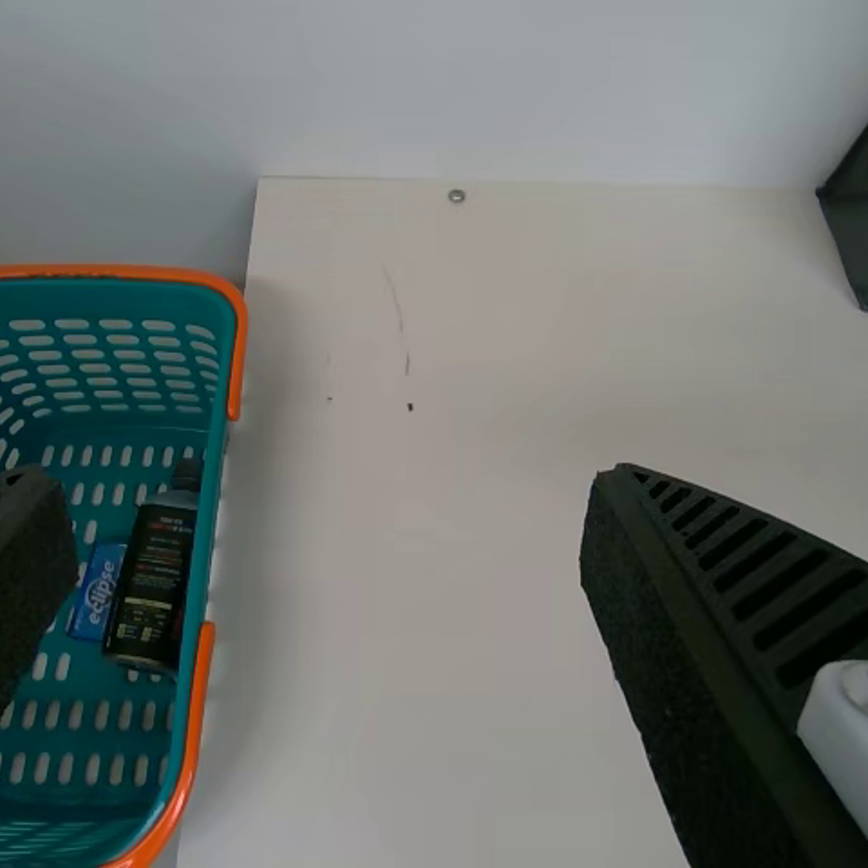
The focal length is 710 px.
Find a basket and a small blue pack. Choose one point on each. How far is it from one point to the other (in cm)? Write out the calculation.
Basket: at (98, 375), depth ≈ 59.3 cm
Small blue pack: at (94, 595), depth ≈ 55.5 cm
Gap in the image plane ≈ 17.7 cm
Depth gap = 59.3 − 55.5 = 3.8 cm
Total distance = √(gap in the image plane² + depth gap²) = √(17.7² + 3.8²) = 18.1 cm
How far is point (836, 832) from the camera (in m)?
0.058
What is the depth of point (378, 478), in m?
0.480
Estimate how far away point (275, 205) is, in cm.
59.0
